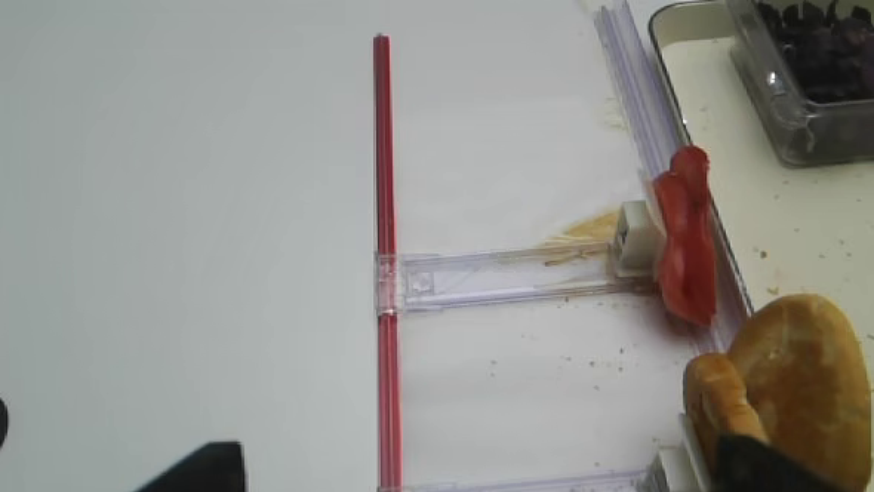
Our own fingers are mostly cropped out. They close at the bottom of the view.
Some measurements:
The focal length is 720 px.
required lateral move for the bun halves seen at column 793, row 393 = Right.
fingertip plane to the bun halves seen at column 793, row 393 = 6 inches.
